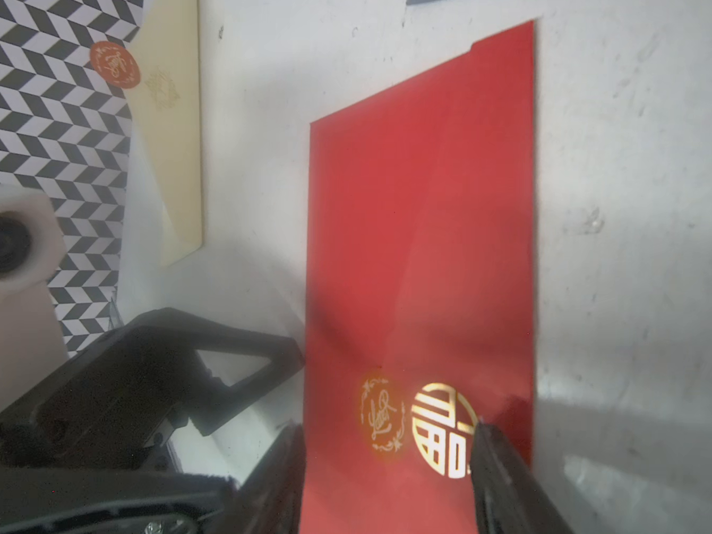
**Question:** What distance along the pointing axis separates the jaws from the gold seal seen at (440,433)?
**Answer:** It's 0.4 in.

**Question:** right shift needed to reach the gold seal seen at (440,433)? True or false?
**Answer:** True.

